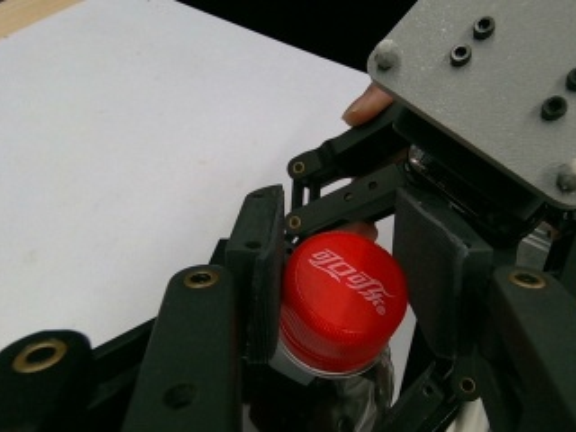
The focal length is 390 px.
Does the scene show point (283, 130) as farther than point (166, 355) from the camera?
Yes

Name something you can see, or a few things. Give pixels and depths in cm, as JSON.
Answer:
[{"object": "red cap", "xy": [341, 301], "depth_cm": 8.1}]

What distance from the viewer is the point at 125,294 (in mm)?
284

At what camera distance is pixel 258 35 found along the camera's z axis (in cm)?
51.3

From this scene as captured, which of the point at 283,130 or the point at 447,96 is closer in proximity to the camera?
the point at 447,96

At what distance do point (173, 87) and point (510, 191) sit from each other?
397mm

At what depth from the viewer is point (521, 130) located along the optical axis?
0.078 metres

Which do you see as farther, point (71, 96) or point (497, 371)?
point (71, 96)

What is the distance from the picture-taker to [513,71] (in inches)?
3.15

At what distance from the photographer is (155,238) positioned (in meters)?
0.314

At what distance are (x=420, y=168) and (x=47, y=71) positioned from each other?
0.421 metres

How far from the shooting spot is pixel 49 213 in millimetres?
314

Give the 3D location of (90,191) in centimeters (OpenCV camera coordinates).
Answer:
(-16.1, -2.0, 33.2)

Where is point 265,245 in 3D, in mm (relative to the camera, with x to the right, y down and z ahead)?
(-4, 6, 79)

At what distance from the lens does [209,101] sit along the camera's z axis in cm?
42.1

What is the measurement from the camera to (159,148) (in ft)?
1.217

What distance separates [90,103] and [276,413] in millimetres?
369

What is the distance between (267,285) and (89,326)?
0.236m
